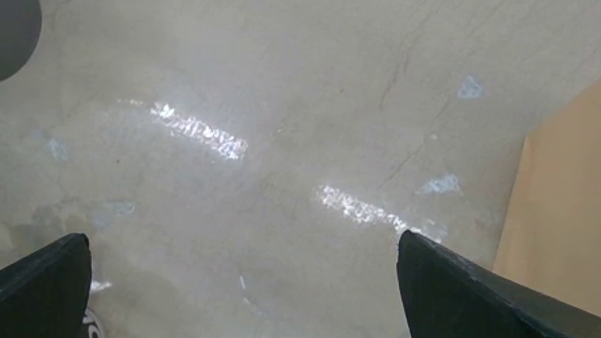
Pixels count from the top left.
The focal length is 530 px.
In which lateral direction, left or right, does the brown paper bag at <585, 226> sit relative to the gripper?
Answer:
right
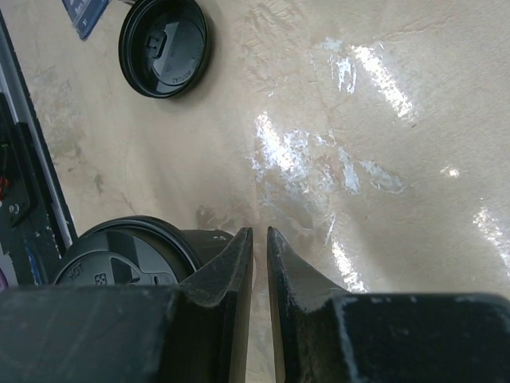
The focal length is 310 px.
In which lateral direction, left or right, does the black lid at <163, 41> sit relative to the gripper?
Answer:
left
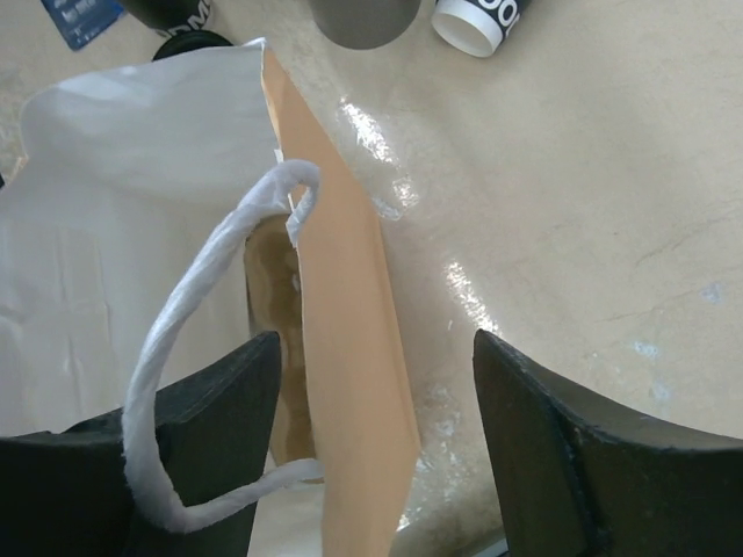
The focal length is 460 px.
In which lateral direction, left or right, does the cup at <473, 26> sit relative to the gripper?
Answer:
right
